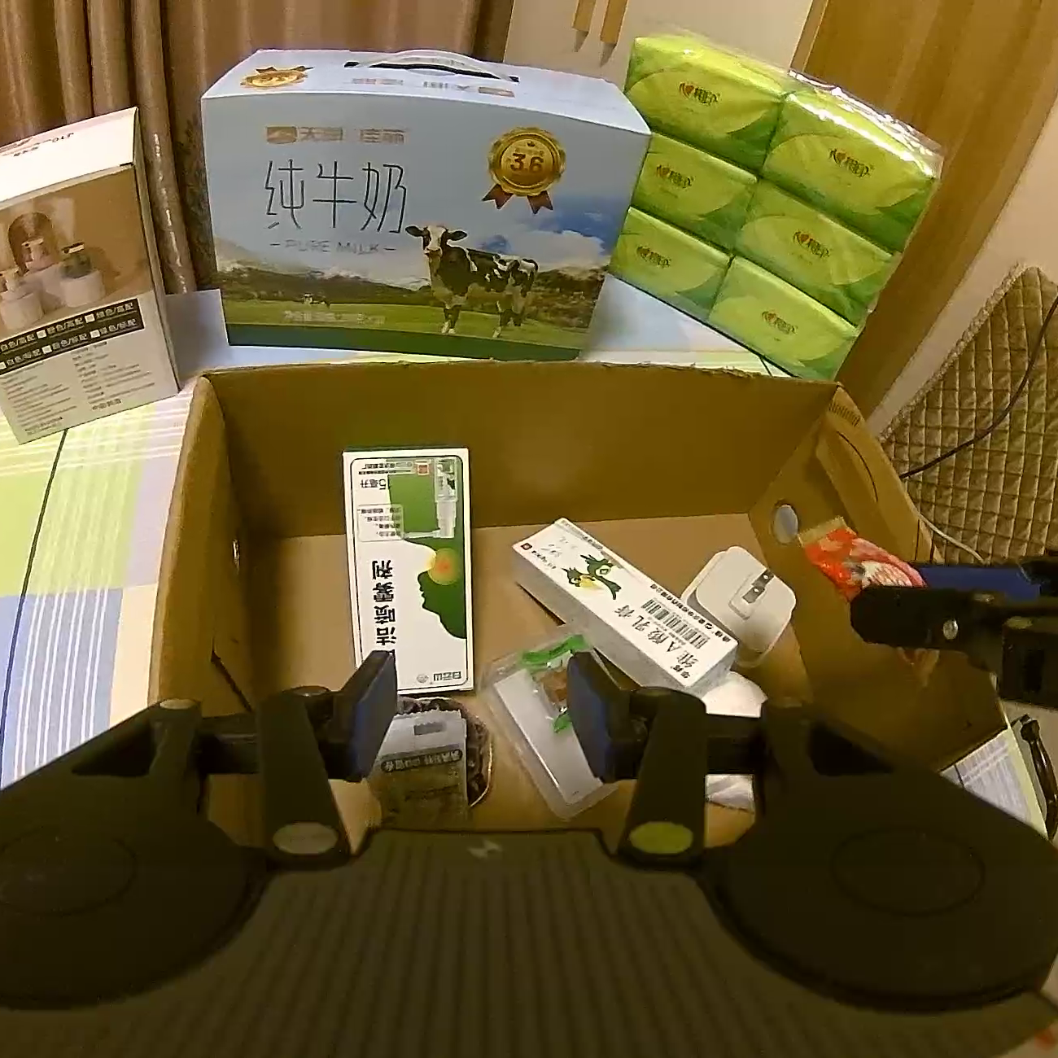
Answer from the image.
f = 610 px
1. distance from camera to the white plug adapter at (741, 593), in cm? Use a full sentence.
From the lens, the white plug adapter at (741, 593) is about 31.9 centimeters away.
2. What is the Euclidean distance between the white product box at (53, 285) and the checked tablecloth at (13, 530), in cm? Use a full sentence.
The white product box at (53, 285) and the checked tablecloth at (13, 530) sit about 15.5 centimeters from each other.
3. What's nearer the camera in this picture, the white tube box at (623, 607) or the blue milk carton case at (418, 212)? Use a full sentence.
Of the white tube box at (623, 607) and the blue milk carton case at (418, 212), the shallower in depth is the white tube box.
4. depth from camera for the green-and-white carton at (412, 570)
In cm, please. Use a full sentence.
The camera is separated from the green-and-white carton at (412, 570) by 26.4 centimeters.
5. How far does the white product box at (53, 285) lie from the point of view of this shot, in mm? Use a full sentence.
The white product box at (53, 285) appears at a camera distance of 266 millimeters.
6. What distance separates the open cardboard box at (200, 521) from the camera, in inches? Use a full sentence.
From the lens, the open cardboard box at (200, 521) is about 8.1 inches away.
